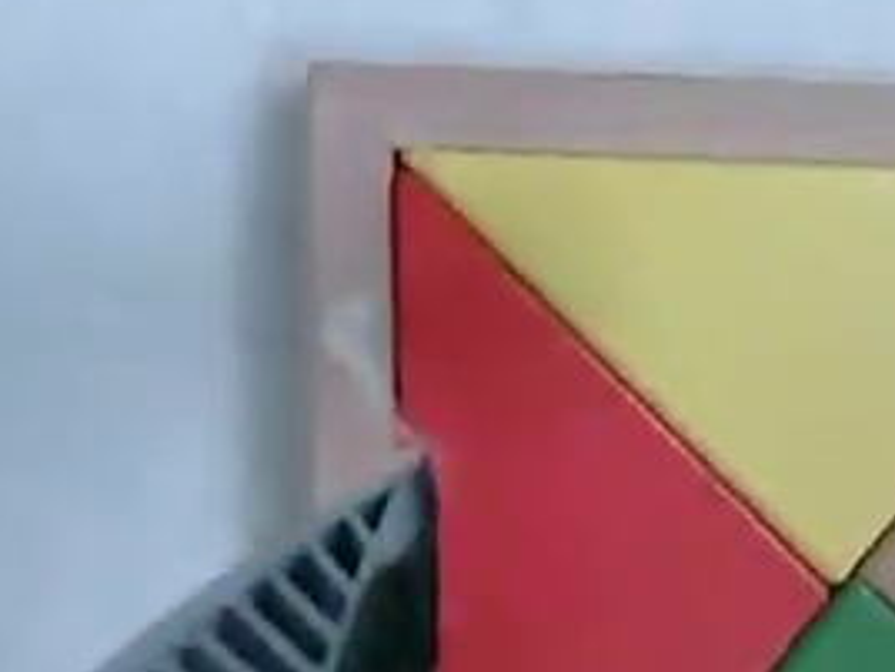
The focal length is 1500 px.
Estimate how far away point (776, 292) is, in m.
0.168
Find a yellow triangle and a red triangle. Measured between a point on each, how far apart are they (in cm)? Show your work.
Yellow triangle: pixel (789, 299), depth ≈ 16.8 cm
Red triangle: pixel (556, 586), depth ≈ 15.8 cm
Offset in the image plane ≈ 4.0 cm
Depth offset = 16.8 − 15.8 = 1.0 cm
Straight-line distance = √(offset in the image plane² + depth offset²) = √(4.0² + 1.0²) = 4.1 cm
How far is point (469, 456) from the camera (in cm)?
15.8
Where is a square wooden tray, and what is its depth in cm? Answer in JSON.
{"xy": [789, 91], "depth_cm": 17.3}
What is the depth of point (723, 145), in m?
0.170
